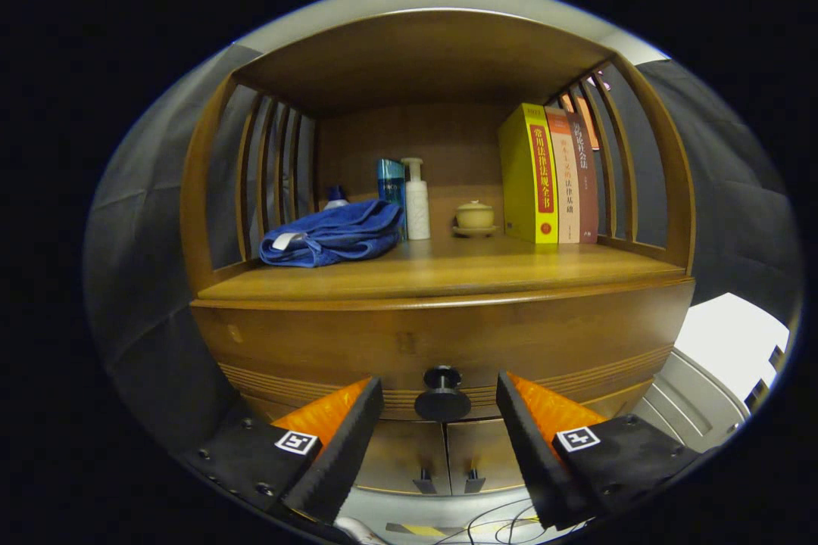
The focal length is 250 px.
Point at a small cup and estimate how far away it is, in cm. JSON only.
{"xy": [476, 214], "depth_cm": 41.5}
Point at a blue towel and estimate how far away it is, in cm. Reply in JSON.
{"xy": [348, 233], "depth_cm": 26.6}
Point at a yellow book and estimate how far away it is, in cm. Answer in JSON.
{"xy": [522, 131], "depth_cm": 31.2}
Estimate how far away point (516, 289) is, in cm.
17.0
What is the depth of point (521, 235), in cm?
40.0
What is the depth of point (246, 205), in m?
0.268
